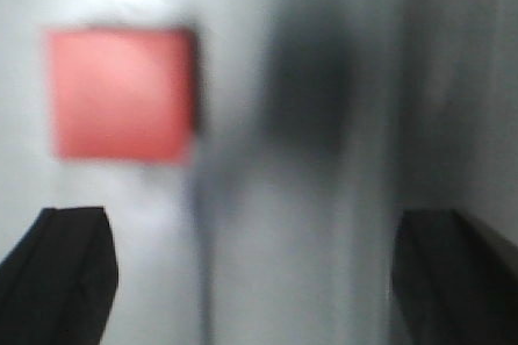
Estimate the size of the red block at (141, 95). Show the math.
True size ≈ 3.8 cm
Edge pixels: (51, 95), (193, 95)
Size in the image = 193 − 51 = 142 px
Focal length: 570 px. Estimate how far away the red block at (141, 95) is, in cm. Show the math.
Depth = focal length × true size ÷ size in the image = 570 × 3.8 ÷ 142 = 15.3 cm
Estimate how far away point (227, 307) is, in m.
0.206
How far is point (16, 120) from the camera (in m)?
0.197
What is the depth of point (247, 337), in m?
0.208
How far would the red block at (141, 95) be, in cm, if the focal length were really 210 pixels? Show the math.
Depth = focal length × true size ÷ size in the image = 210 × 3.8 ÷ 142 = 5.6 cm
